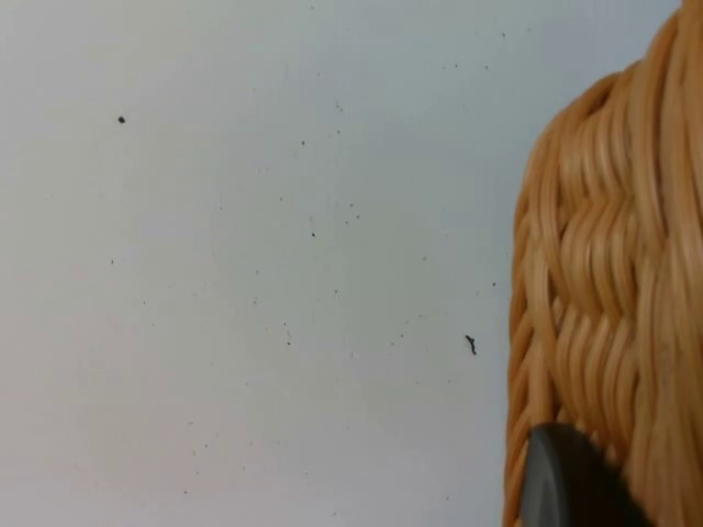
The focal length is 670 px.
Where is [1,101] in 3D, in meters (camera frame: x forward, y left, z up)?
(0.235, 0.123, 0.060)

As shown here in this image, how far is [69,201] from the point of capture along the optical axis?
0.242 metres

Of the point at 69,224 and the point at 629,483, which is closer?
the point at 629,483

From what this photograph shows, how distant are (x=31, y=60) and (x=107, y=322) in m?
0.097

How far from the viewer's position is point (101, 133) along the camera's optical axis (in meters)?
0.250

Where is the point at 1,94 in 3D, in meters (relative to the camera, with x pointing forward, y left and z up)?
(0.236, 0.123, 0.063)

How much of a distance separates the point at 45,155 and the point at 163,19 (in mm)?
72

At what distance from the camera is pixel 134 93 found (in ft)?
0.846

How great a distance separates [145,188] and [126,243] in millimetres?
22

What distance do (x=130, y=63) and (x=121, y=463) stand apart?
0.487 ft

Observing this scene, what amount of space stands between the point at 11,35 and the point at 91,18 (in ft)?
0.096

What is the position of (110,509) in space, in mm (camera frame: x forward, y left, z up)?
(233, 84, -80)

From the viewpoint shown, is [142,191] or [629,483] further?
[142,191]

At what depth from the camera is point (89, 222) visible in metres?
0.244

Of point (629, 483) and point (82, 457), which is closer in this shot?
point (629, 483)

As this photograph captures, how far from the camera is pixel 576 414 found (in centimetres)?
10.5

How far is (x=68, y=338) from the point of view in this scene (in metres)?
0.235

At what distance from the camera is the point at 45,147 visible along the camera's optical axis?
0.789 feet

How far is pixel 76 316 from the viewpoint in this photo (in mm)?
237

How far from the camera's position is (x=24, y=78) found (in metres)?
0.240
